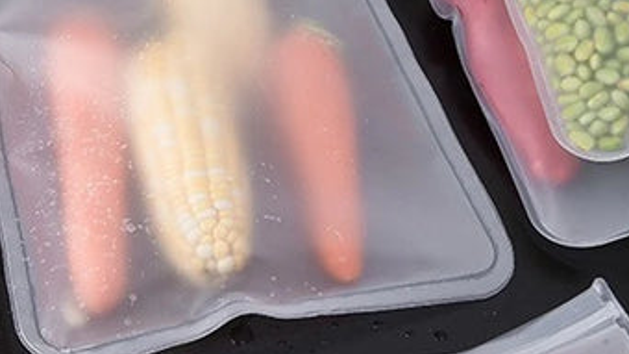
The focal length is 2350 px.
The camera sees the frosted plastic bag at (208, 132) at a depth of 1.143 metres.
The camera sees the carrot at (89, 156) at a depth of 1.147 metres.
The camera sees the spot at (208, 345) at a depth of 1.107 metres.
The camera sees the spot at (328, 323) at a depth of 1.122 metres.
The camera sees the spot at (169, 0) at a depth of 1.193 metres.
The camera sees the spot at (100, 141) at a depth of 1.151 metres.
